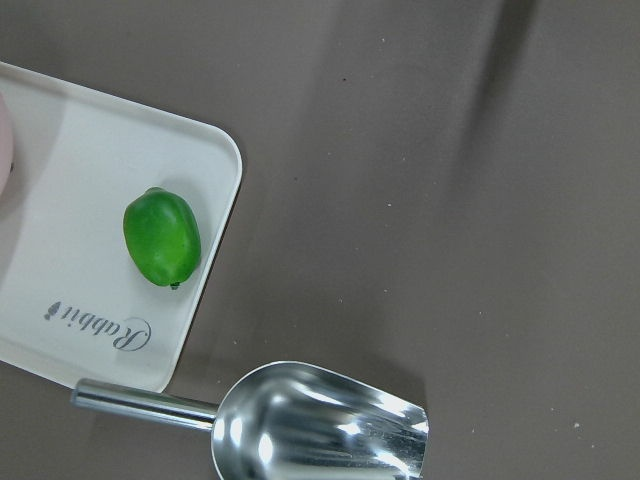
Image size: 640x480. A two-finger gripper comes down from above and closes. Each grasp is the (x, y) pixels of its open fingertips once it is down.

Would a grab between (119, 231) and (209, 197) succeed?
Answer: Yes

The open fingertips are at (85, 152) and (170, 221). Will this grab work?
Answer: No

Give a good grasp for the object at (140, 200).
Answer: [[147, 186], [204, 285]]

